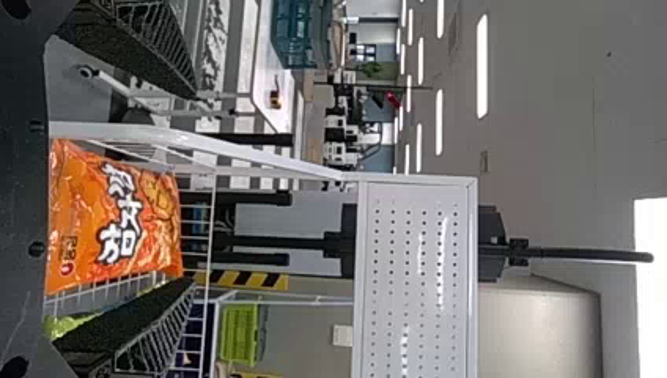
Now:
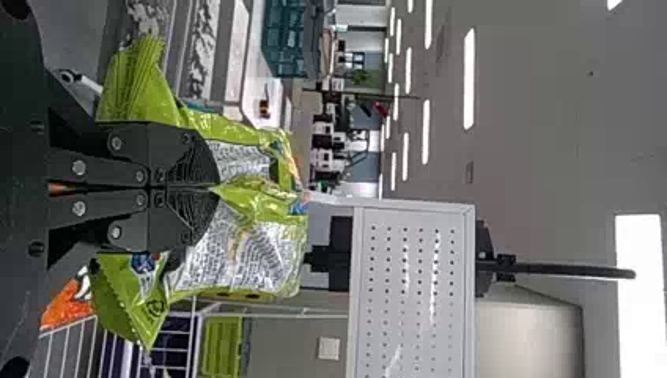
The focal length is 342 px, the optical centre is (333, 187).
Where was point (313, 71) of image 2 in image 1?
[323, 61]
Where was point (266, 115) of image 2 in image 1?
[277, 106]
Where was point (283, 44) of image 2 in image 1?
[292, 35]
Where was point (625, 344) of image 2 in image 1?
[644, 329]
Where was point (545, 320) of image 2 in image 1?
[561, 307]
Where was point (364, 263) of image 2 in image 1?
[369, 236]
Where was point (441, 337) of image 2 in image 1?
[445, 306]
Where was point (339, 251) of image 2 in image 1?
[350, 237]
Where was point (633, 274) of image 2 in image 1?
[650, 257]
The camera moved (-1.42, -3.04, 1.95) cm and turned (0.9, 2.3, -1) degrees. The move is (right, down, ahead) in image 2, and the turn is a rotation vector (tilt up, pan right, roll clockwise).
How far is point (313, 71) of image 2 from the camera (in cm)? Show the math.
Same point in image 1: (323, 61)
Lens distortion: small
Without the rotation = (323, 61) rotated by (-0.9, -2.3, 1) degrees = (311, 67)
Disparity in y = 67 - 71 = -4 px, too small to triangulate
Estimated depth ≈ 182.4 cm
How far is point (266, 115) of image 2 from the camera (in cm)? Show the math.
Same point in image 1: (277, 106)
Lens distortion: small
Without the rotation = (277, 106) rotated by (-0.9, -2.3, 1) degrees = (264, 110)
Disparity in y = 110 - 115 = -5 px, too small to triangulate
Estimated depth ≈ 168.4 cm
